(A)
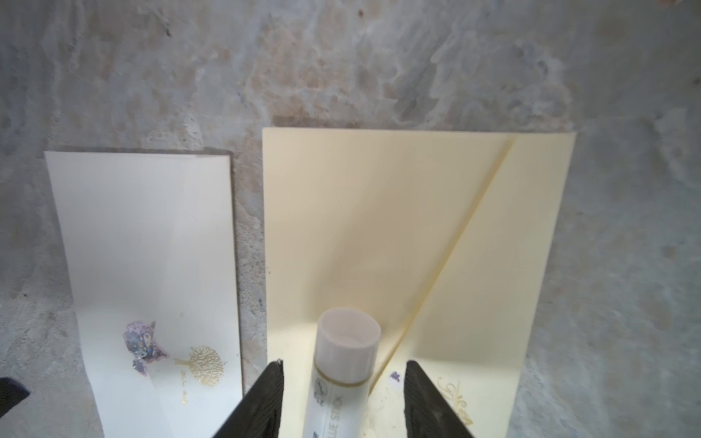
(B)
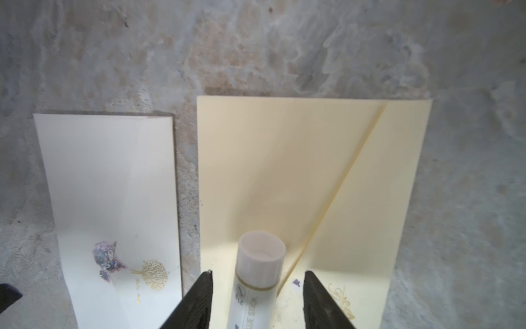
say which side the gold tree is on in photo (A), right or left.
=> Left
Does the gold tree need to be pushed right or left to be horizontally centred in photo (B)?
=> Right
